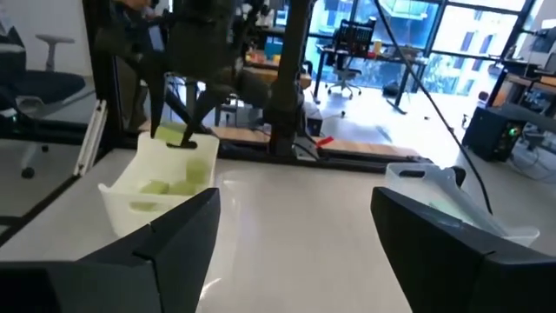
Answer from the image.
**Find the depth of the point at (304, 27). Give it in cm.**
51.9 cm

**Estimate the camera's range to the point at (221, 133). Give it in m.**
0.682 m

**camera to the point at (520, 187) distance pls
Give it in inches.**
96.3 in

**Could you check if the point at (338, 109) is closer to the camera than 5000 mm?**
yes

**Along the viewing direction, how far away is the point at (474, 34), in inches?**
158.2 in

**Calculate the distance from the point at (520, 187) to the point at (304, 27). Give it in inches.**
114.0 in

